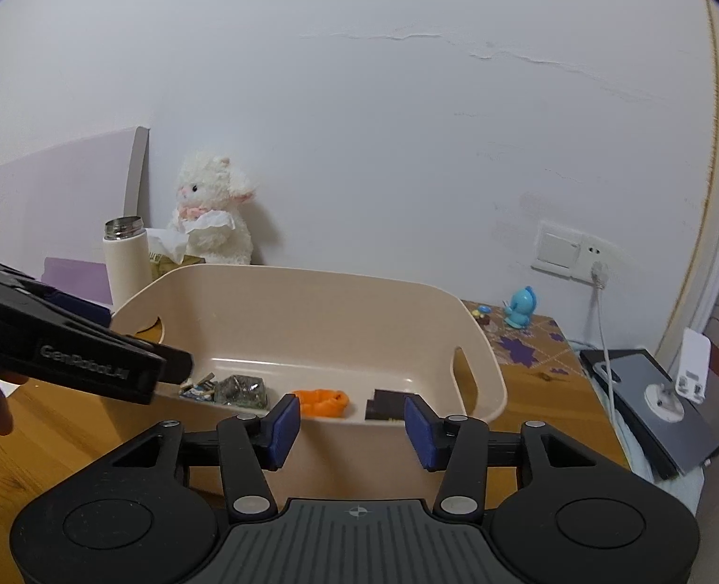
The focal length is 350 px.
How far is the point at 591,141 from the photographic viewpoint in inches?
18.87

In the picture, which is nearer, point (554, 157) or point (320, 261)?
point (554, 157)

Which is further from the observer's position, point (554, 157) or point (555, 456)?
point (554, 157)

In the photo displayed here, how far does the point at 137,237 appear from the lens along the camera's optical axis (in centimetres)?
38.3

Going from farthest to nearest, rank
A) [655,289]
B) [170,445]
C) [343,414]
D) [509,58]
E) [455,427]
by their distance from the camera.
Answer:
[655,289] → [509,58] → [343,414] → [455,427] → [170,445]

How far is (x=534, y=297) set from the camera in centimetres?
52.7

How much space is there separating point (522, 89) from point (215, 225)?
551 mm

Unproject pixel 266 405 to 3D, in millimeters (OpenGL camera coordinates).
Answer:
(-90, -109, -320)

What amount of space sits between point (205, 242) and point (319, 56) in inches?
14.64

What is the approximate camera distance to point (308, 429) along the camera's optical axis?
0.170 meters

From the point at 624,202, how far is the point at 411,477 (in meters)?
0.625

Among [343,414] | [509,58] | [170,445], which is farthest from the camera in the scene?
[509,58]

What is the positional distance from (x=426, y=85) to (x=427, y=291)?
0.375m

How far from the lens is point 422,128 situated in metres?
0.534

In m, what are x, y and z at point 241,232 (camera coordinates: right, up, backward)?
(-0.205, 0.106, -0.585)

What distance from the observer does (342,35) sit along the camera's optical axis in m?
0.485

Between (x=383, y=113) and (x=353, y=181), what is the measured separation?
13.2cm

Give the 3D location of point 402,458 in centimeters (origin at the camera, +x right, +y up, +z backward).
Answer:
(2.5, -9.5, -18.6)

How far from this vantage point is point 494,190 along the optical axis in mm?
553

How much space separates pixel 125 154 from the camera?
573 mm

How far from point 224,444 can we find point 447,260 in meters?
0.579

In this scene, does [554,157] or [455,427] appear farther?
[554,157]

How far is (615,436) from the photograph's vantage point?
32.2cm
